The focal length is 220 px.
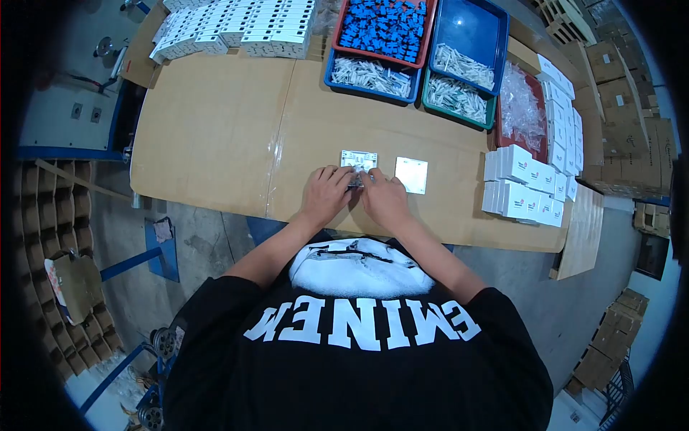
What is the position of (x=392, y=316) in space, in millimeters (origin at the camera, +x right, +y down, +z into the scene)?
(55, 141, 259)

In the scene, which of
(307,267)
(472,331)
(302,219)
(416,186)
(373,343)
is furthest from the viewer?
(416,186)

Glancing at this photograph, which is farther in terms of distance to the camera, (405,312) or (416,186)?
(416,186)

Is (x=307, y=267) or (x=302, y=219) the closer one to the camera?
(x=307, y=267)

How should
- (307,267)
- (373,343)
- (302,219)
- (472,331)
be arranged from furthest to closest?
(302,219) → (307,267) → (472,331) → (373,343)

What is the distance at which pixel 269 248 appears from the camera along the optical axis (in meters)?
0.419

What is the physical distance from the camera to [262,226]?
21.94 inches

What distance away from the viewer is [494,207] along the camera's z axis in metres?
0.505

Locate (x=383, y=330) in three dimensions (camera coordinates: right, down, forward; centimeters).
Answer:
(4.0, 14.9, 23.8)

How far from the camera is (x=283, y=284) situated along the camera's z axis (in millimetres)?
407

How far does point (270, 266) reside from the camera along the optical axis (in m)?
0.402

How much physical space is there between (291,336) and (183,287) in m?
1.625

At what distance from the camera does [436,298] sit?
32.2cm

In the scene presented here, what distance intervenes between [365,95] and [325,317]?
1.692 ft

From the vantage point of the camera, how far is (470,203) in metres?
0.574

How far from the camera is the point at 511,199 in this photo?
1.472 feet

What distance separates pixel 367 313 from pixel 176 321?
2.386 ft

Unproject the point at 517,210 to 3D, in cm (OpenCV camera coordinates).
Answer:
(43.7, 0.5, 45.2)

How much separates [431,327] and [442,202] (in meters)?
0.408

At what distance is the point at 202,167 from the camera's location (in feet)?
1.715

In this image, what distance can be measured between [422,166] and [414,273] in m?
0.290

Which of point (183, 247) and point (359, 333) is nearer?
point (359, 333)

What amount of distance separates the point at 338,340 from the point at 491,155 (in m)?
0.609
